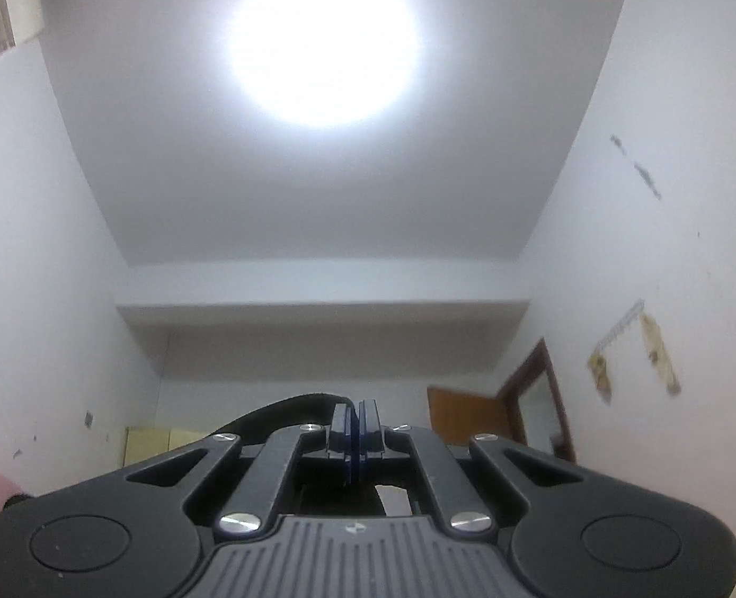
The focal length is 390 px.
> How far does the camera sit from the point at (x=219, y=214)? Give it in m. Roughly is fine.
2.15 m.
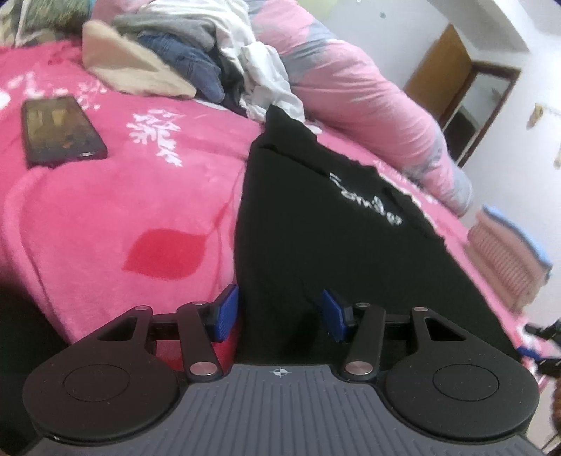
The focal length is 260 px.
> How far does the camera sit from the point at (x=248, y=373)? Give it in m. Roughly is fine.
0.06 m.
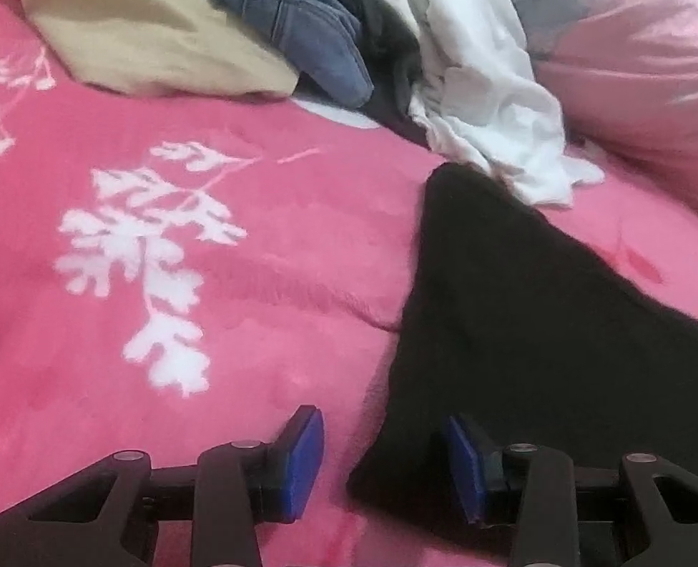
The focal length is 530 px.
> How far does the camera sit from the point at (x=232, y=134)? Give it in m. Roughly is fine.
0.32 m.
